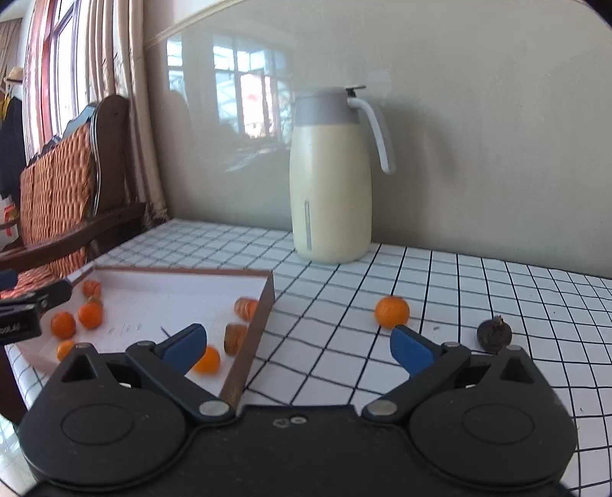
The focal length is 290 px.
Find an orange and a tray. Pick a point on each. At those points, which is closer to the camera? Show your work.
Orange: pixel (392, 311), depth ~ 29.6 cm
Tray: pixel (145, 301), depth ~ 38.5 cm
Depths: 29.6 < 38.5
Closer to the camera: orange
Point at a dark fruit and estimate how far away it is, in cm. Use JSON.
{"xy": [493, 333], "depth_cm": 24.3}
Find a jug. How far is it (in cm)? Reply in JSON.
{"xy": [330, 175], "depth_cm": 39.6}
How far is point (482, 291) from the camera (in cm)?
34.8
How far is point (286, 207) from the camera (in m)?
0.62
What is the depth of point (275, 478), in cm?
3.8
